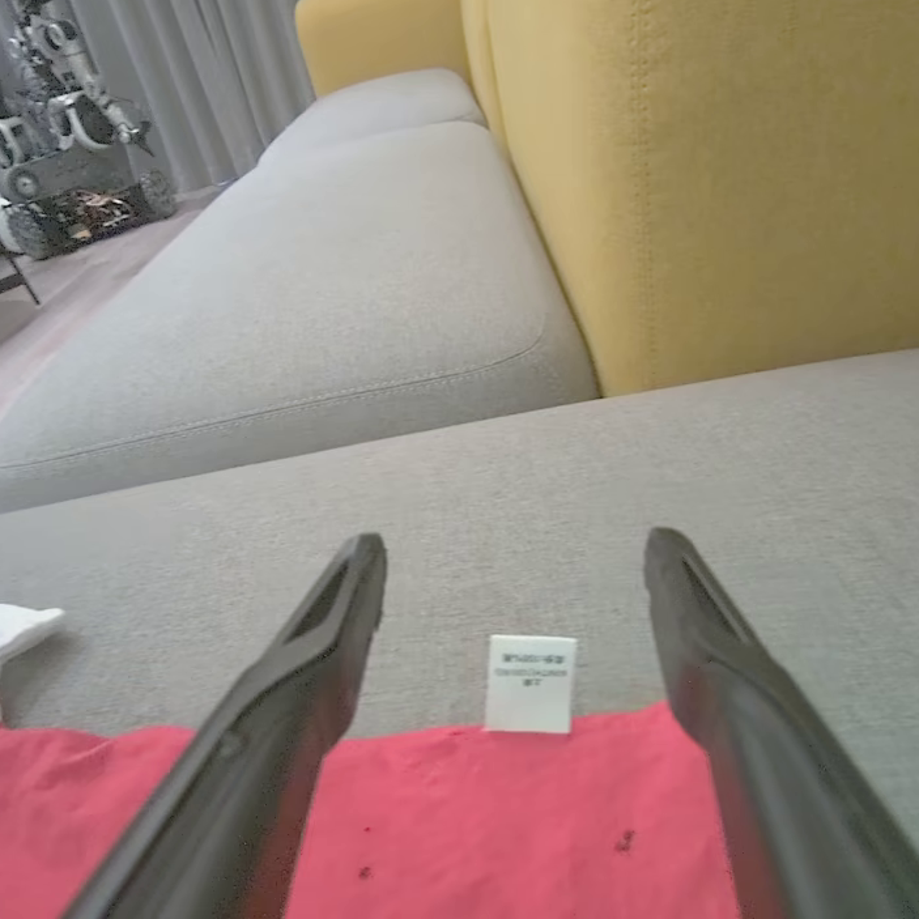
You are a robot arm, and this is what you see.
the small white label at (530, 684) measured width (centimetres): 3
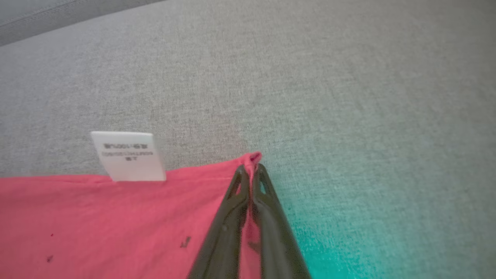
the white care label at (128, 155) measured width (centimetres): 3
